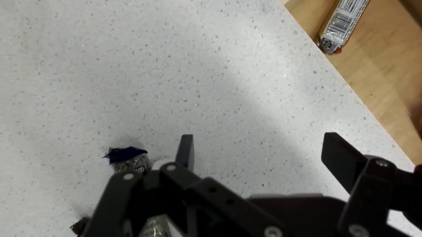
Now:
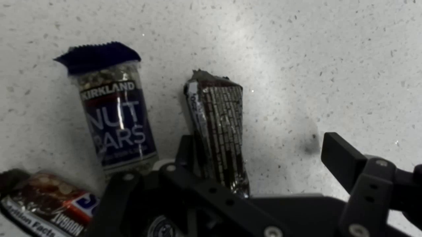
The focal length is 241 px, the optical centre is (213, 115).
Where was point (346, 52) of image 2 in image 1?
[280, 129]
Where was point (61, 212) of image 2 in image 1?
out of view
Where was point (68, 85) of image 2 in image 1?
[109, 167]
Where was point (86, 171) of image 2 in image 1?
hidden
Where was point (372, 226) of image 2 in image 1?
on the gripper
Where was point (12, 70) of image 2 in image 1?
[79, 161]
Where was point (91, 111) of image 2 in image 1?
hidden
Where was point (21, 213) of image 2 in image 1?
out of view
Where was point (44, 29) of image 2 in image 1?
[94, 137]
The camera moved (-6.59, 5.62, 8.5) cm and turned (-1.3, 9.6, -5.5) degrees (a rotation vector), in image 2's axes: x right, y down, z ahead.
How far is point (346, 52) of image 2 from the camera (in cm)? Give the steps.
Match in image 1: (280, 129)
Lens distortion: small
With the camera's turn undone = (280, 129) rotated by (1.3, -9.6, 5.5) degrees = (237, 127)
Shift in x = 237 − 346 = -109 px
Pixels from centre = 237 − 213 = 24 px
Depth = (focal length × move right − pixels from centre × move ahead) / shift = (241 × (-6.59) − 24 × 8.5) / (-109) = (-1588.19 − 204) / (-109) = -1792.19 / (-109) = 16.4 cm
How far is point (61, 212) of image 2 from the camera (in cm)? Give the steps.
Match in image 1: out of view, so can't triangulate
Depth ≈ 13.3 cm
